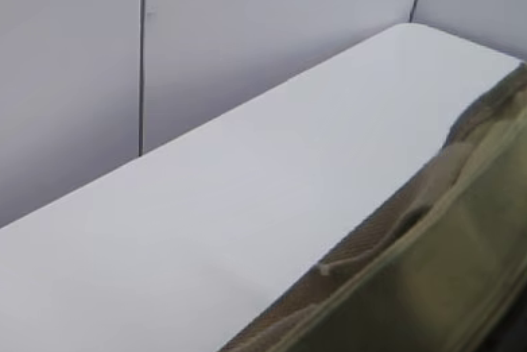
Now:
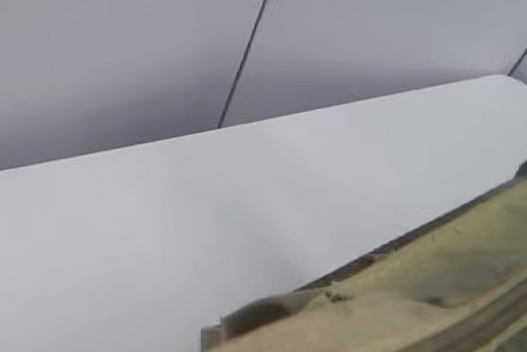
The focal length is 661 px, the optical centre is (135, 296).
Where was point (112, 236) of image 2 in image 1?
[54, 298]
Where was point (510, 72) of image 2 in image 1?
[409, 17]
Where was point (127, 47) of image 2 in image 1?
[17, 106]
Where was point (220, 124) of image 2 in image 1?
[139, 152]
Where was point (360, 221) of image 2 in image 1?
[301, 208]
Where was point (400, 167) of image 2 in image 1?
[327, 143]
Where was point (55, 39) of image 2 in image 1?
out of view
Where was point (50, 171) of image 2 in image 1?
out of view
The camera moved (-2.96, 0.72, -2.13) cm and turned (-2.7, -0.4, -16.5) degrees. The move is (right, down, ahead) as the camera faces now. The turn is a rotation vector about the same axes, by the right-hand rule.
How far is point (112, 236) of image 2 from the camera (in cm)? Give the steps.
In image 1: (54, 298)
Lens distortion: small
Corrected for the turn = (54, 298) rotated by (2.7, 0.4, 16.5) degrees = (66, 245)
Disparity in x = 66 − 112 = -46 px
Pixels from centre = 66 − 135 = -69 px
Depth = (focal length × move right − pixels from centre × move ahead) ÷ disparity = (661 × (-2.96) − (-69) × (-2.13)) ÷ (-46) = (-1956.56 − 146.97) ÷ (-46) = -2103.53 ÷ (-46) = 45.7 cm
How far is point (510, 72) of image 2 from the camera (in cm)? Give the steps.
In image 1: (409, 17)
Lens distortion: too large to triangulate
Estimated depth ≈ 77.9 cm
